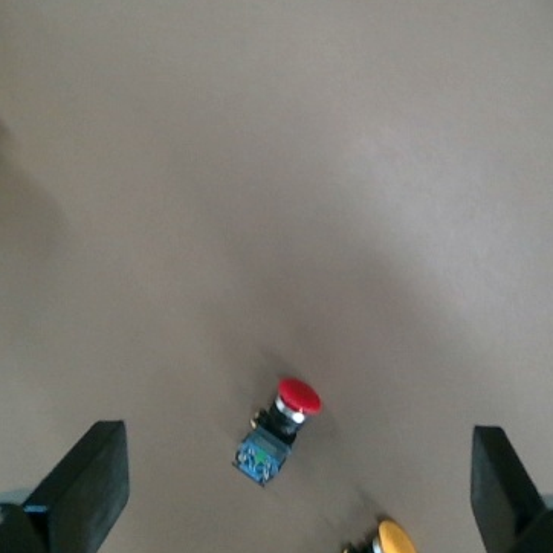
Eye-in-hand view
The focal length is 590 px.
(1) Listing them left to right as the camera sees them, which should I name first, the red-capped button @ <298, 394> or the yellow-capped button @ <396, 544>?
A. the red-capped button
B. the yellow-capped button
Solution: A
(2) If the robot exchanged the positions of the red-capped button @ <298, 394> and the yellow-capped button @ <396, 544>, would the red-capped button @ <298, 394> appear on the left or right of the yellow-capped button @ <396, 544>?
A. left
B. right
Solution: B
